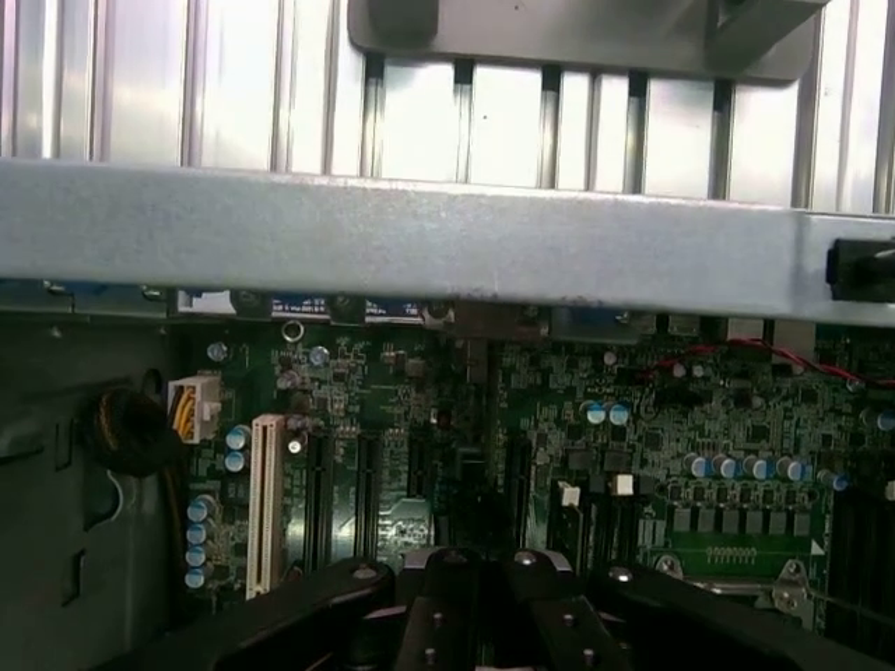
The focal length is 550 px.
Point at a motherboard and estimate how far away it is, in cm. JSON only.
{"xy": [676, 455], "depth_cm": 23.3}
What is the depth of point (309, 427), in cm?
22.4
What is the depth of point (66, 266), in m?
0.075
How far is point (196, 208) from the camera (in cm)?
7.5
